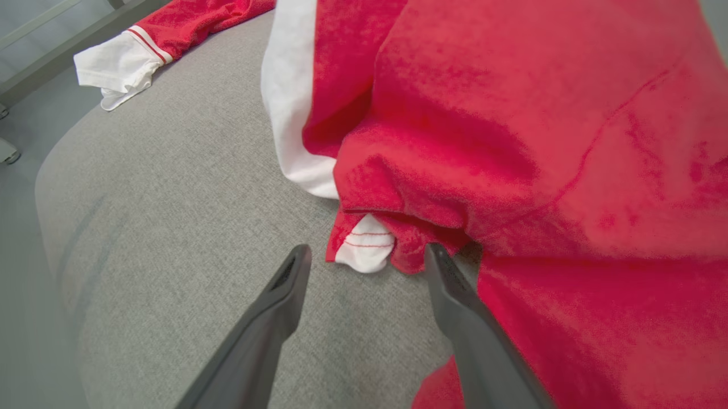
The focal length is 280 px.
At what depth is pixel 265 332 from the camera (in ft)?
0.233

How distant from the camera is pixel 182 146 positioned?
0.220 m

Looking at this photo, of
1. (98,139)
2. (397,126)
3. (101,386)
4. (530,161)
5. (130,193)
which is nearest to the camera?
(530,161)

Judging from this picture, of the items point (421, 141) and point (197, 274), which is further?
point (197, 274)

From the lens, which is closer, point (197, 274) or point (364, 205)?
point (364, 205)

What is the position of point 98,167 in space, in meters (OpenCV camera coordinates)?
(-0.225, -0.030, 0.236)

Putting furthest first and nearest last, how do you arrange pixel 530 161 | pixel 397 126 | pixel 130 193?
pixel 130 193 > pixel 397 126 > pixel 530 161

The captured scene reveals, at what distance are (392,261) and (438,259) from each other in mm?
32

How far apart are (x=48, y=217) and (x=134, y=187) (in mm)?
90

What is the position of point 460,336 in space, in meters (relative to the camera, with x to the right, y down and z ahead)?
(0.027, 0.035, 0.075)

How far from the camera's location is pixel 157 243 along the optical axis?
173 millimetres

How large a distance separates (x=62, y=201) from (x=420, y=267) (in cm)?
29.5

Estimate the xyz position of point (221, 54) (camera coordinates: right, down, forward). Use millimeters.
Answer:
(-153, -163, 307)

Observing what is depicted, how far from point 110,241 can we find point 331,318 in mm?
169

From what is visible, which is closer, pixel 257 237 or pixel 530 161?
pixel 530 161

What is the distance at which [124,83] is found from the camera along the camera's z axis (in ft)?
0.992

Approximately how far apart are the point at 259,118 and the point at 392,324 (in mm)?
177

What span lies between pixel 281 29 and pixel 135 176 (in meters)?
0.188

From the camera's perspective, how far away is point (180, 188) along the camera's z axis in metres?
0.194

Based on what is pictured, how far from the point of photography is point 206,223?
0.171m

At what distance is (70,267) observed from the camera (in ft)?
0.604

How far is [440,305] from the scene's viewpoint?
0.278 feet

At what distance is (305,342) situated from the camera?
0.122 m
